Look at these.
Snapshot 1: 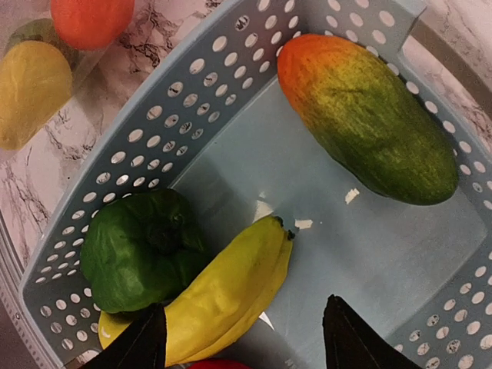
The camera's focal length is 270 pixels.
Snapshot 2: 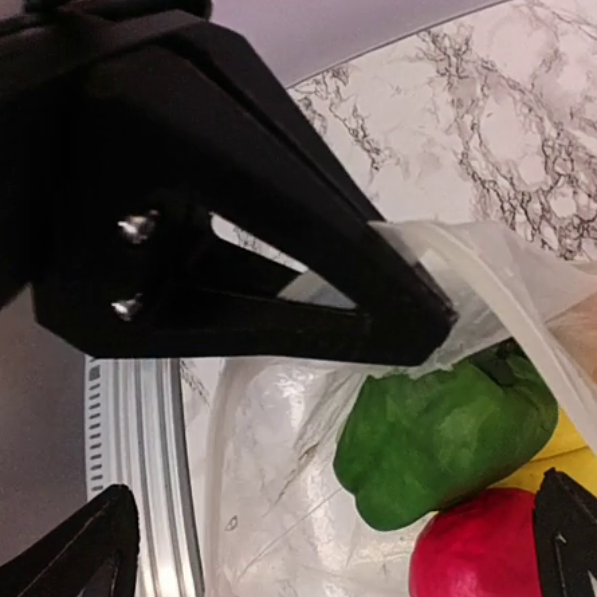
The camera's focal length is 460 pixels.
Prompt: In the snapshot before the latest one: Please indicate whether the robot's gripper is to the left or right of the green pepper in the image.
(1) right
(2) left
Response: 1

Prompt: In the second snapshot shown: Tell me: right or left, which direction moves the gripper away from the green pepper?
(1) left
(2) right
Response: 1

